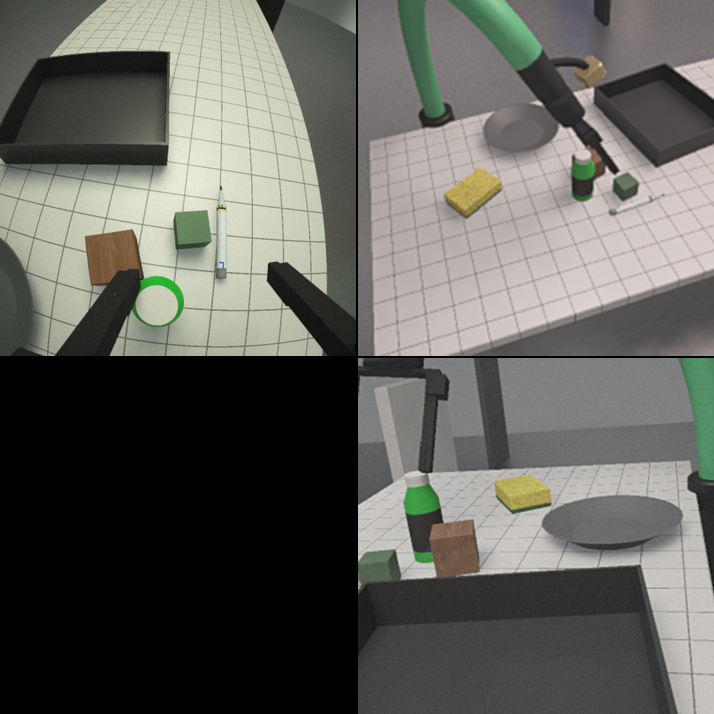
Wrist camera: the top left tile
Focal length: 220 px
measured depth of the marker seen at [221, 237] - 269 mm
estimated 3D distance, the marker seen at [221, 237] to the bottle seen at [158, 302] - 145 mm
est. distance the bin seen at [89, 111] to the block seen at [191, 229] - 263 mm
estimated depth of the bottle seen at [158, 302] - 142 mm
the cube seen at [112, 255]-the bin seen at [89, 111] closer to camera - the cube
depth of the block seen at [191, 229] - 246 mm
the spot at pixel [124, 351] camera depth - 206 mm
direct distance the cube seen at [112, 255]–the spot at pixel [304, 229] - 269 mm
